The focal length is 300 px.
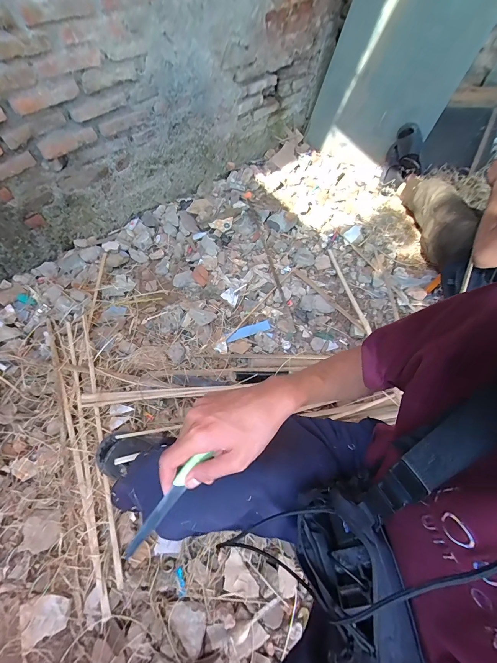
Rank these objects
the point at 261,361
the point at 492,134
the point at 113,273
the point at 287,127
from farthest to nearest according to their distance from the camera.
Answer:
the point at 287,127 → the point at 492,134 → the point at 113,273 → the point at 261,361

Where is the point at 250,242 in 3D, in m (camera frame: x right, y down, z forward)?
(0.012, -0.437, 1.459)

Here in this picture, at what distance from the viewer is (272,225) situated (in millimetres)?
1521

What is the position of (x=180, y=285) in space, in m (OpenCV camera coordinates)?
(-0.293, -0.199, 1.290)

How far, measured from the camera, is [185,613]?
724mm

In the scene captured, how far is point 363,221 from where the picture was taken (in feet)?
5.428

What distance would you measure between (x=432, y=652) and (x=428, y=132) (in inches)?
94.62

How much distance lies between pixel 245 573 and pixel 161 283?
107.5 cm

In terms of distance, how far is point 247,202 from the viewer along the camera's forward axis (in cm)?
168.9

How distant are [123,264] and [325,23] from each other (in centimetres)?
199.8

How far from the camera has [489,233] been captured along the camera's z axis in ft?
2.756

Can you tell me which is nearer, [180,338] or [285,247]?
[180,338]

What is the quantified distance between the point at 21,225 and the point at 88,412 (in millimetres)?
805

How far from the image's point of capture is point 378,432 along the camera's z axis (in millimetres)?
544

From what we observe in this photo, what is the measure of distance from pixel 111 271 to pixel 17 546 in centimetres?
100.4

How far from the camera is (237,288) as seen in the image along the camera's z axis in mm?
1297

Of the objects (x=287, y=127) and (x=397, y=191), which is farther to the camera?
(x=287, y=127)

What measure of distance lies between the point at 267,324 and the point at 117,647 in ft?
3.232

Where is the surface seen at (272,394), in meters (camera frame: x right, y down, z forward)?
(0.026, 0.070, 0.331)

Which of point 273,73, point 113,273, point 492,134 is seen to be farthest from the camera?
point 273,73

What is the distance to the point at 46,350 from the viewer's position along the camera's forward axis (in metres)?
1.069

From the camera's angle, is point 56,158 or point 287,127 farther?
point 287,127

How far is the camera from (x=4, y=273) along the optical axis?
1222 mm
